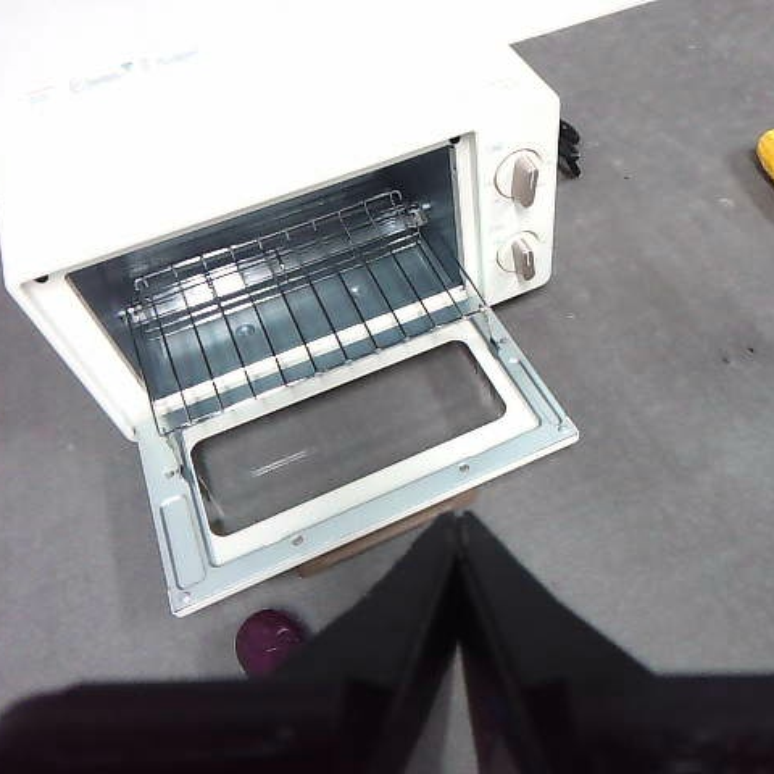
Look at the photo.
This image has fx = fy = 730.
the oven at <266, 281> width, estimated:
35.6 centimeters
